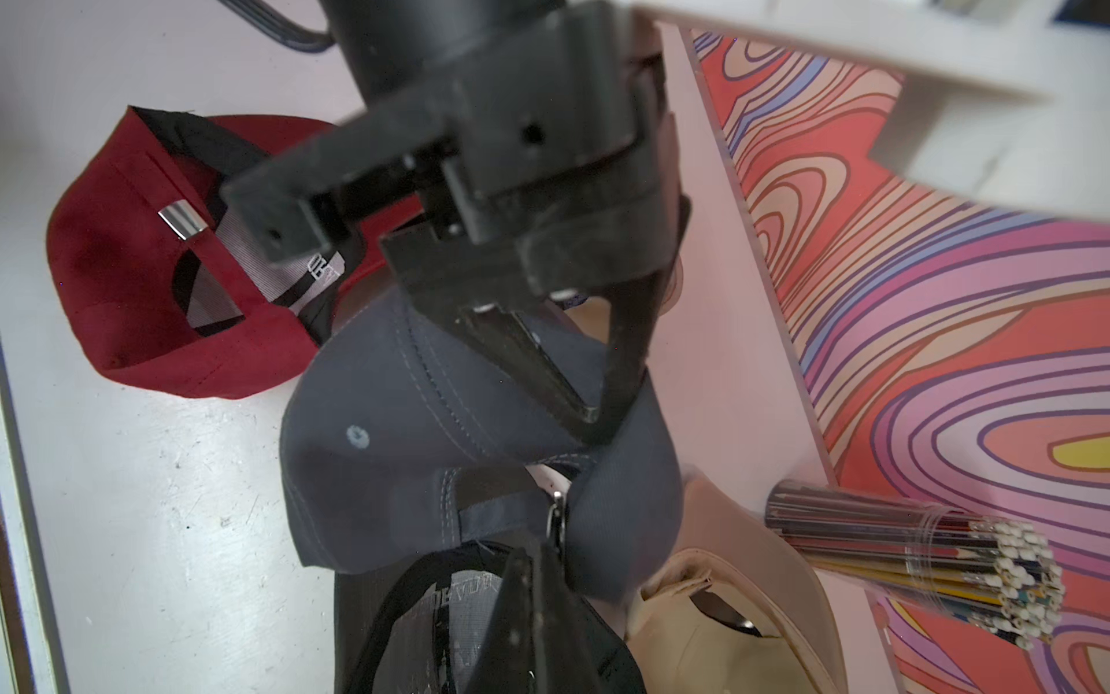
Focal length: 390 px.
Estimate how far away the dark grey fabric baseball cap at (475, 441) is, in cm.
13.8
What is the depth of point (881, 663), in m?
0.471
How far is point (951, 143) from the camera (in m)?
0.060
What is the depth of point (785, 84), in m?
0.457
